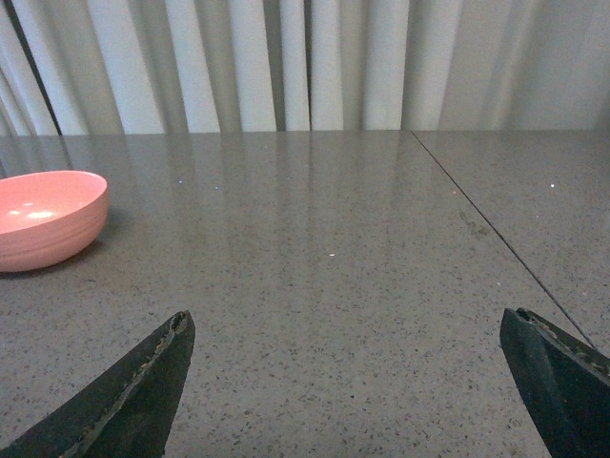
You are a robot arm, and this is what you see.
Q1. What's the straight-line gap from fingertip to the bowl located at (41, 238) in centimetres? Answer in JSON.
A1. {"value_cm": 29.0}

